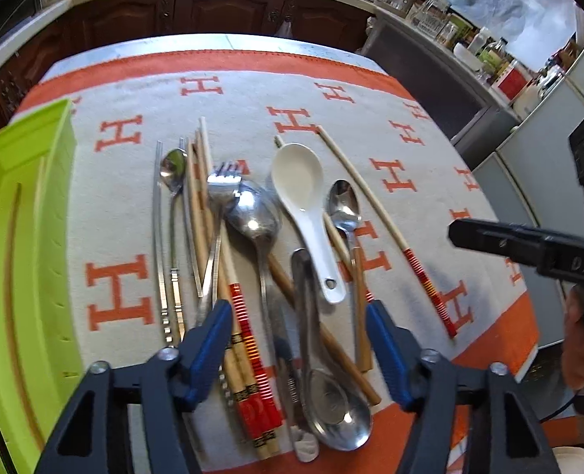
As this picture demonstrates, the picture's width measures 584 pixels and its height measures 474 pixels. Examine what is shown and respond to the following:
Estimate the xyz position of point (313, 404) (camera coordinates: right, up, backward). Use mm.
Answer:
(12, -98, -126)

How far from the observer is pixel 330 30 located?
73.4 cm

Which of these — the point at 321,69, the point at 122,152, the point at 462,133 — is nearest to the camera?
the point at 122,152

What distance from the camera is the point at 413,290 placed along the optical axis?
0.624 feet

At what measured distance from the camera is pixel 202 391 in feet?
0.219

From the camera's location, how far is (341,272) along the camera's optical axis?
17.9cm

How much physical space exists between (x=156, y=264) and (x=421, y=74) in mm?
880

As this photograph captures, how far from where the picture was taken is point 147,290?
0.135 m

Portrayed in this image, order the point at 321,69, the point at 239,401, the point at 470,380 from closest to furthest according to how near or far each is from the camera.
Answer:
the point at 470,380, the point at 239,401, the point at 321,69

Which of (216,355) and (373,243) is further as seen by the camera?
(373,243)

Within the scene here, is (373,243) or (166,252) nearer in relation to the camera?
(166,252)

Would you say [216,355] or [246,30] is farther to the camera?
[246,30]

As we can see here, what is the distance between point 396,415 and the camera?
0.137 m

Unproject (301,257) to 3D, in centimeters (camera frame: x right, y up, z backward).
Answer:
(0.6, -1.3, -16.4)

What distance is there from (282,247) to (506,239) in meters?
0.147

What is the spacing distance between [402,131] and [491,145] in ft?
1.574

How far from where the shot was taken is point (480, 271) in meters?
0.230

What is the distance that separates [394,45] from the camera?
66.4cm

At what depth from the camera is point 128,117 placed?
191 millimetres

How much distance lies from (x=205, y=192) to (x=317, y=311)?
0.361 ft

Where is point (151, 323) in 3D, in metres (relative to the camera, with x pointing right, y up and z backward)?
(-0.083, -0.051, -0.127)

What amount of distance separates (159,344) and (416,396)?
132 millimetres

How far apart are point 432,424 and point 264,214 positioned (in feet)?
0.491
